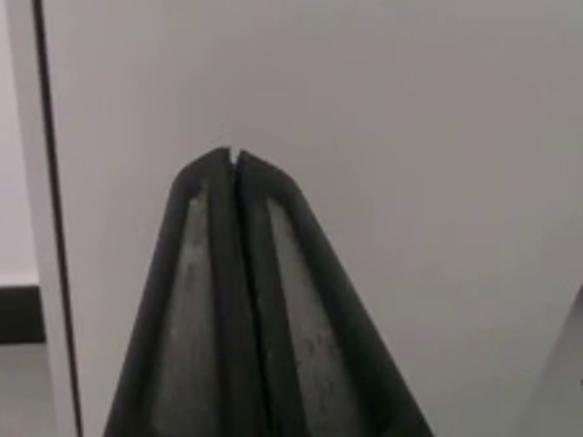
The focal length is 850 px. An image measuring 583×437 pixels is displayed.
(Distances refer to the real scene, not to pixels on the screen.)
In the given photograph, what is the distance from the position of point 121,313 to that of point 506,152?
0.164m

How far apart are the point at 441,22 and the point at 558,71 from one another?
51 mm

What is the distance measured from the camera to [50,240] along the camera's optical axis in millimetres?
313

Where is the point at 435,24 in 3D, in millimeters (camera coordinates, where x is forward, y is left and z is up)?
(292, -47, 64)

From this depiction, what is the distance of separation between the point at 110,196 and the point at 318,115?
81 millimetres

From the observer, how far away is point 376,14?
284mm

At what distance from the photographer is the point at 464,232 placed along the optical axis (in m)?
0.360

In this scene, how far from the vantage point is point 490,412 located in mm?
451

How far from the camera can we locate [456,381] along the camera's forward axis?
42.9 cm

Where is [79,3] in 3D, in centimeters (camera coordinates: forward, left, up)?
(25.8, 6.6, 6.7)

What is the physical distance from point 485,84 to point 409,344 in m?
0.139

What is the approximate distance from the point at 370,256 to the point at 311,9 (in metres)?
0.118

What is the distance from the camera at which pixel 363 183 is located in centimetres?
33.2

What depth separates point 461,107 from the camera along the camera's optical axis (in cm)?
31.7

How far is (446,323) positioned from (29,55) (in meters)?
0.225

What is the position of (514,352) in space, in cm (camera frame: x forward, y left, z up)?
(42.0, -10.2, -6.3)

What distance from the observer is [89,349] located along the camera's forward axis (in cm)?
35.9

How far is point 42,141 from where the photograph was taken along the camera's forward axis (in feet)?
0.932
